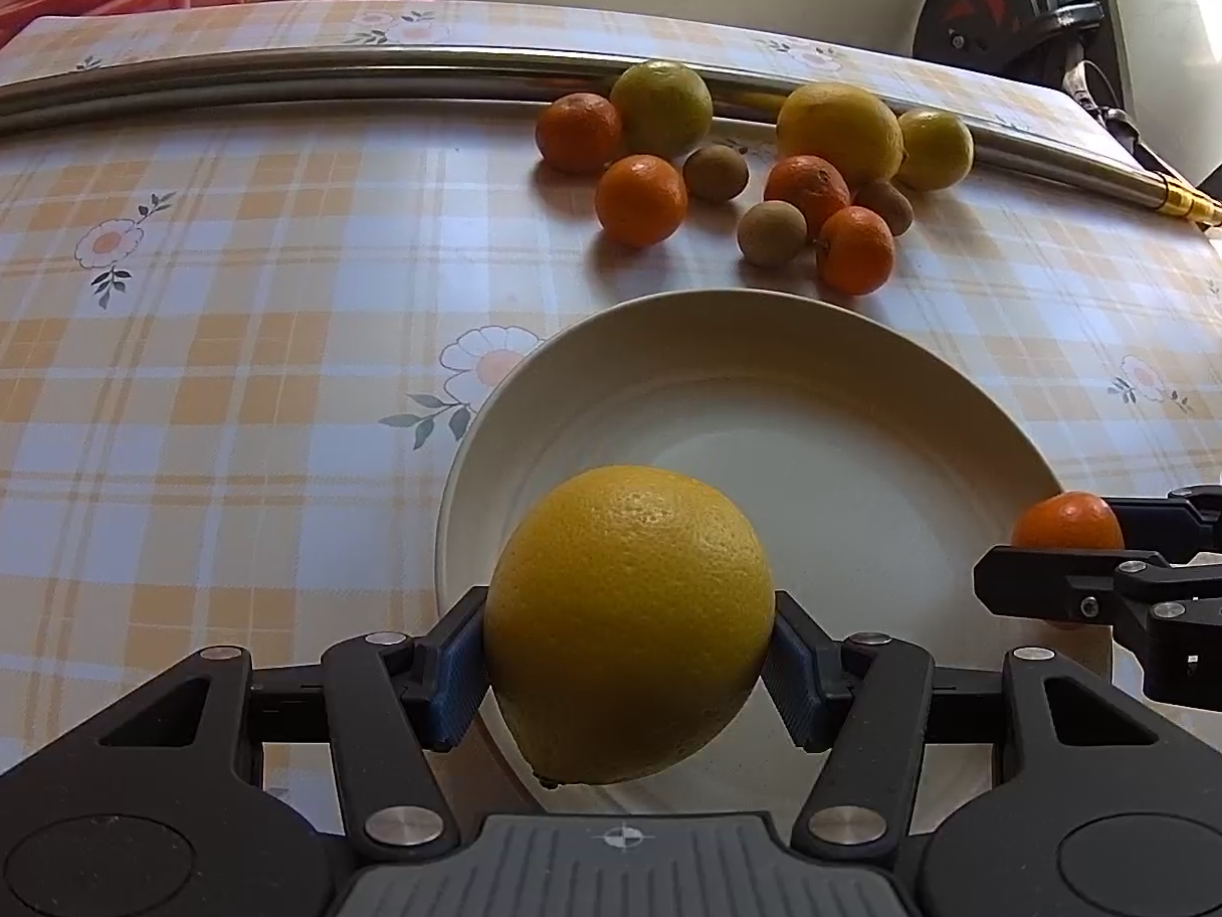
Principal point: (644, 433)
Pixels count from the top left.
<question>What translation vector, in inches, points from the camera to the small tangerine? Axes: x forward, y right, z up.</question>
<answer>[7.1, 4.8, -1.0]</answer>
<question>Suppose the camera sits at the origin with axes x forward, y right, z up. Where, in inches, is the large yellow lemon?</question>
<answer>[4.3, 0.0, -1.1]</answer>
